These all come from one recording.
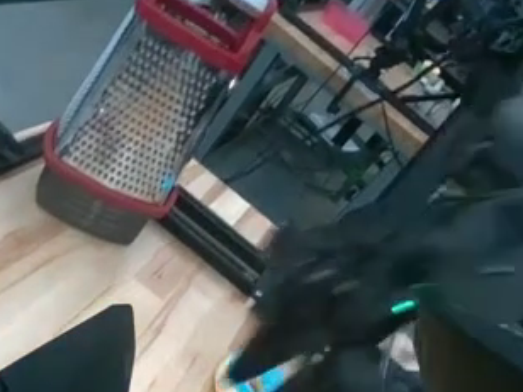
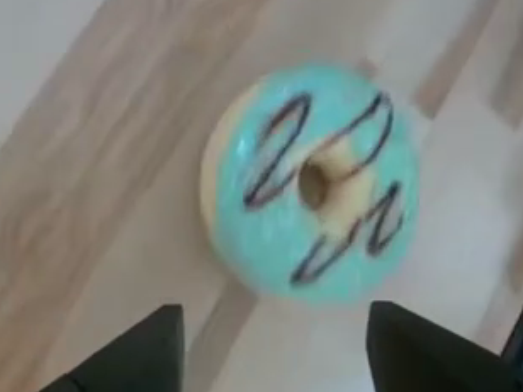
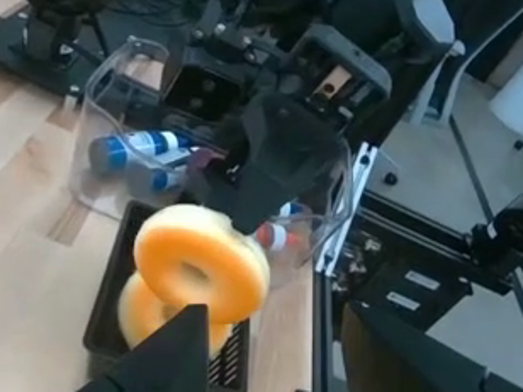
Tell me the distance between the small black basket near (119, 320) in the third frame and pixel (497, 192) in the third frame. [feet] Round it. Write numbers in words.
Twelve feet

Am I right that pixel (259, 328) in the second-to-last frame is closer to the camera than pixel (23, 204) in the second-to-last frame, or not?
No

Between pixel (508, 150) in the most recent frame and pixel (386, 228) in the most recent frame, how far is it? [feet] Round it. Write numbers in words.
Thirteen feet

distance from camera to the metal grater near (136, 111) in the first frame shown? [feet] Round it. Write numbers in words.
Two feet

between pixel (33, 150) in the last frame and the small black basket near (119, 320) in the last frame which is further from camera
Pixel (33, 150) in the last frame

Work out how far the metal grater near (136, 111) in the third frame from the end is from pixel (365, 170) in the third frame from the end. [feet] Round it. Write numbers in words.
Nine feet

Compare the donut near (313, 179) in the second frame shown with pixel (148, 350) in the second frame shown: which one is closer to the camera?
Pixel (148, 350) in the second frame shown

